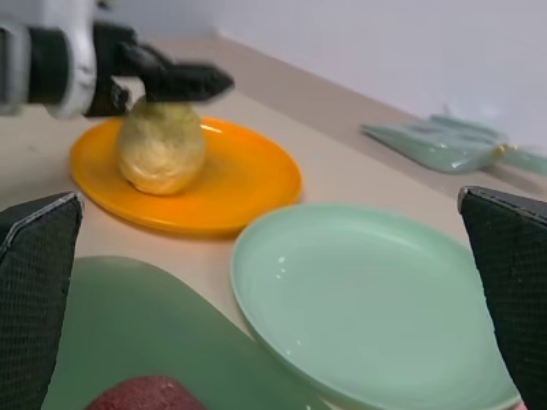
For the yellow pear, the width is 3 inches.
From where the picture was taken, the yellow pear is about 16 inches away.
